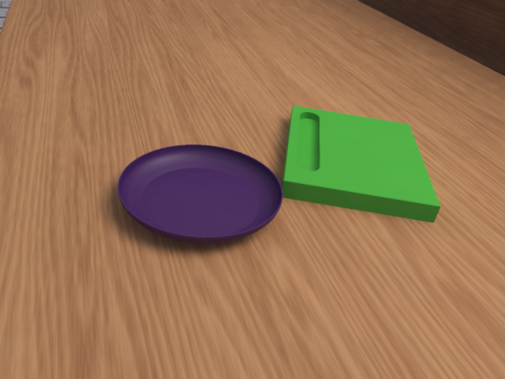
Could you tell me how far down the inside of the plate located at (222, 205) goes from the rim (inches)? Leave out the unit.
0.6

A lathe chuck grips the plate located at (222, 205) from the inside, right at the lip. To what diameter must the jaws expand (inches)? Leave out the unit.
5.3

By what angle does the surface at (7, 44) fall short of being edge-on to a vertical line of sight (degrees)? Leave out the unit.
90

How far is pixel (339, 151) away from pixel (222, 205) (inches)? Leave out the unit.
5.7

